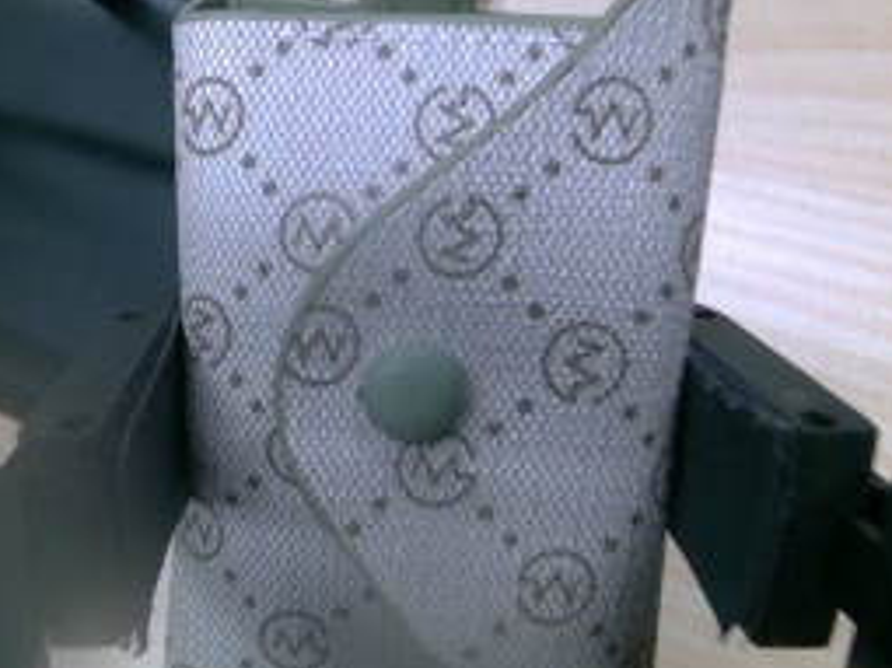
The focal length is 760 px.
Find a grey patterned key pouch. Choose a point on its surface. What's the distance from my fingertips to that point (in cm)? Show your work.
Where the fingertips would meet: at (398, 344), depth ≈ 11.2 cm
Grey patterned key pouch: at (446, 155), depth ≈ 7.1 cm
Ahead = object depth - fingertip depth = 7.1 - 11.2 = -4.1 cm
Right of the fingertips ≈ 0.1 cm
Down from the fingertips ≈ -2.0 cm
Distance = √(ahead² + right² + down²) = √((-4.1)² + 0.1² + (-2.0)²) = 4.6 cm
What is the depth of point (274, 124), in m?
0.073
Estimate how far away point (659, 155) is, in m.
0.069
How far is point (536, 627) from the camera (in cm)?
7.8
